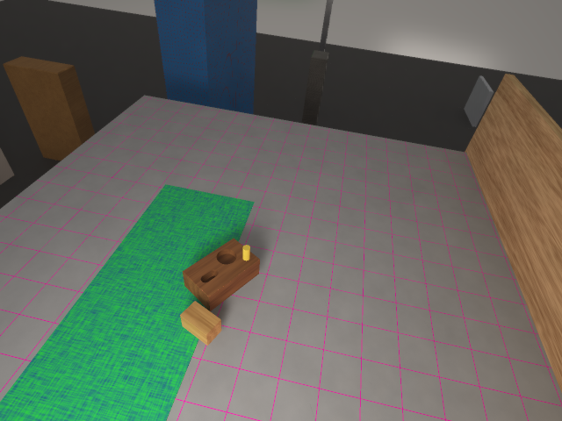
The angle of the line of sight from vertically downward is 48 deg.
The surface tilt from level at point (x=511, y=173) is 90 deg.
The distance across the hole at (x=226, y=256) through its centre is 3 cm.
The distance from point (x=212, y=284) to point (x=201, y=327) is 7 cm.
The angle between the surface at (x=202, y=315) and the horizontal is 0 deg.
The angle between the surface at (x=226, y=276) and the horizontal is 1 deg.
